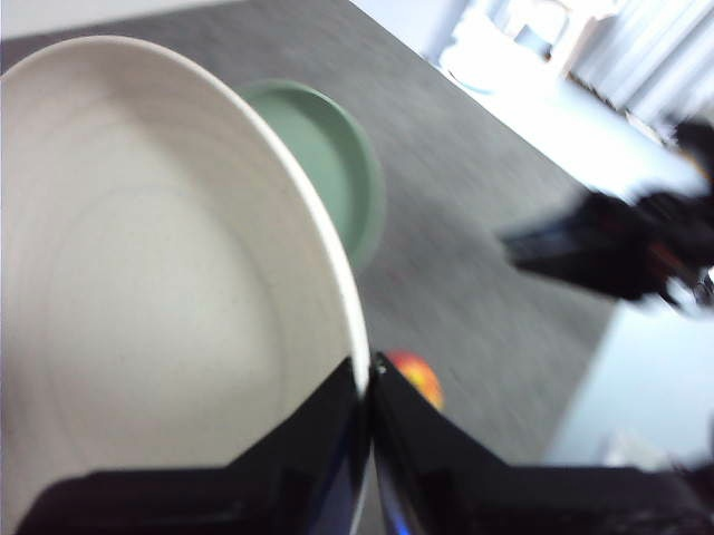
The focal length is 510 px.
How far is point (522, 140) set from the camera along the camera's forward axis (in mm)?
920

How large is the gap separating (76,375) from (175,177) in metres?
0.085

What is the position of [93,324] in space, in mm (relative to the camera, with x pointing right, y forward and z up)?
(-98, 184, -21)

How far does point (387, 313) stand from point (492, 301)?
0.154 metres

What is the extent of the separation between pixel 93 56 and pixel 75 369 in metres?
0.110

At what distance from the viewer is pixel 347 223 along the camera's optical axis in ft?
1.534

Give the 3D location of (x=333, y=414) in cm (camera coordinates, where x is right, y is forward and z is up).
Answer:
(-0.6, 9.7, -2.8)

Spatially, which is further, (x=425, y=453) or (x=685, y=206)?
(x=685, y=206)

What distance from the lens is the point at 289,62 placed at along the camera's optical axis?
79.9cm

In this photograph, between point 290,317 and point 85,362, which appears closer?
point 290,317

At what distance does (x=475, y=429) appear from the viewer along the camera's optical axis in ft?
1.713

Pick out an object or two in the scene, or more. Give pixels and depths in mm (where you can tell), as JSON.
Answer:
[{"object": "green plate", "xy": [336, 180], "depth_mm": 467}, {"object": "apple", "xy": [415, 380]}]

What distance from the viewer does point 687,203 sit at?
31.4 cm

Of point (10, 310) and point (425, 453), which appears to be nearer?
point (425, 453)

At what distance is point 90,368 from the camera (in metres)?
0.185

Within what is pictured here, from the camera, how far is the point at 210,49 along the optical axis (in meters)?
0.745

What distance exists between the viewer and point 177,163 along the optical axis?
0.534 ft

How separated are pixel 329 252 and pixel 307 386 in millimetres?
54
